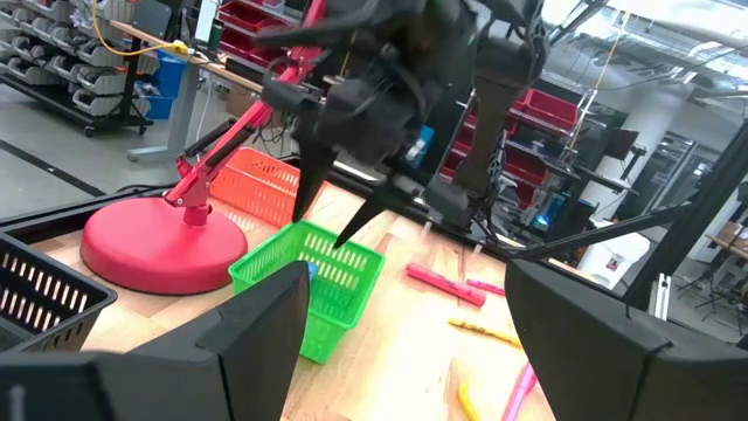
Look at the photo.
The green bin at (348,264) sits three hundred thirty-five millimetres from the gripper's fingertips.
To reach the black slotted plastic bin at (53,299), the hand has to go left.
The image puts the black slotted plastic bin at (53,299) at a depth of two hundred forty-nine millimetres.
